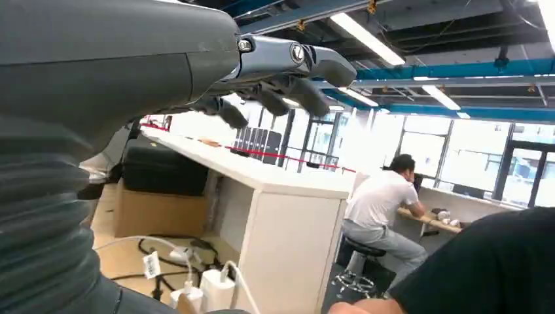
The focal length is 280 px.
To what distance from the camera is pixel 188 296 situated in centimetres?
38.7
